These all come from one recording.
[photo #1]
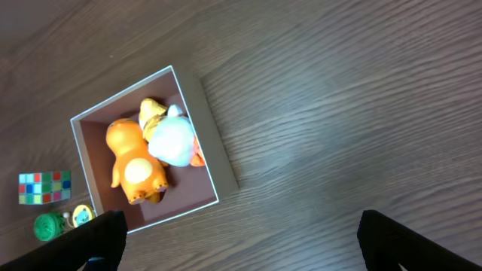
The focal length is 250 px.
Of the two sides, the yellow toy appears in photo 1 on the left.
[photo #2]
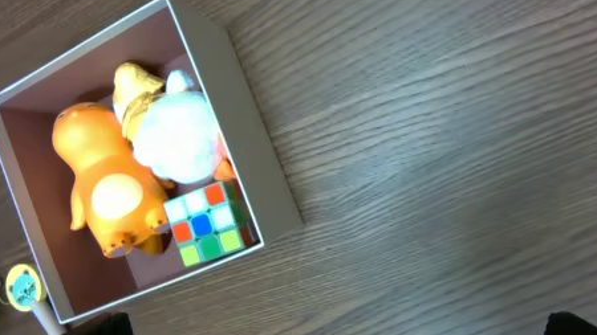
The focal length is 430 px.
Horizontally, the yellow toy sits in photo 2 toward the left.
